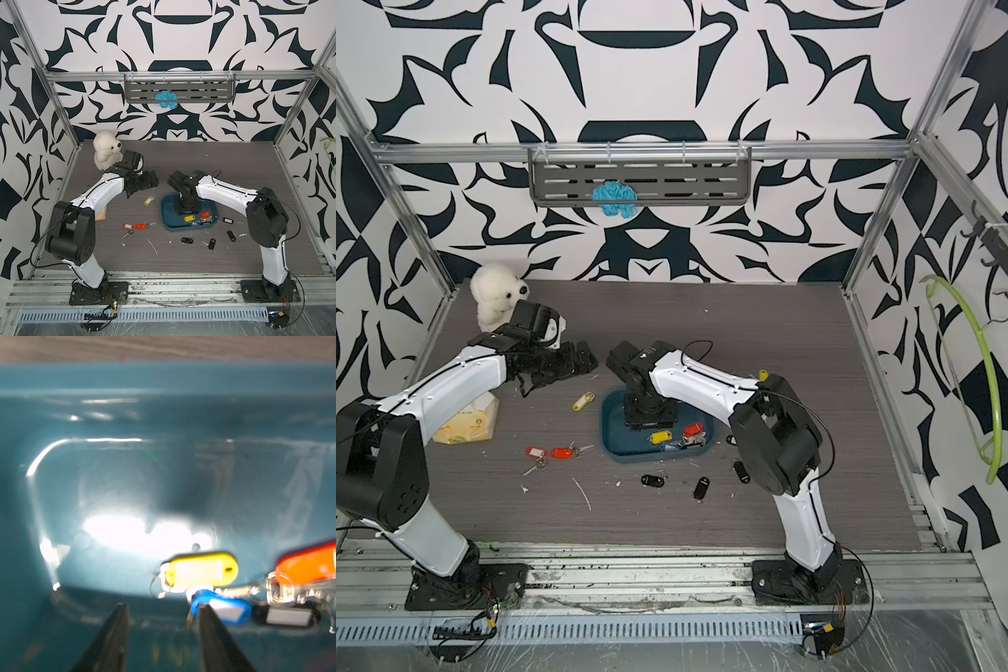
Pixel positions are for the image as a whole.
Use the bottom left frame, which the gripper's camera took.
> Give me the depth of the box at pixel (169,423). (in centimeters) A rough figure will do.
Looks like 10 centimeters.
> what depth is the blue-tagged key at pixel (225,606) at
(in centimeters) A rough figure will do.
Approximately 14 centimeters.
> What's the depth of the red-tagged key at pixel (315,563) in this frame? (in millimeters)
Around 124 millimeters.
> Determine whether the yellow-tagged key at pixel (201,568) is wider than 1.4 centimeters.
yes
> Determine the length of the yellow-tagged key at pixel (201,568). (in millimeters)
I'd guess 56 millimeters.
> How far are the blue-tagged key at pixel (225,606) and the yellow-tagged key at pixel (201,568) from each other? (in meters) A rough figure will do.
~0.04 meters
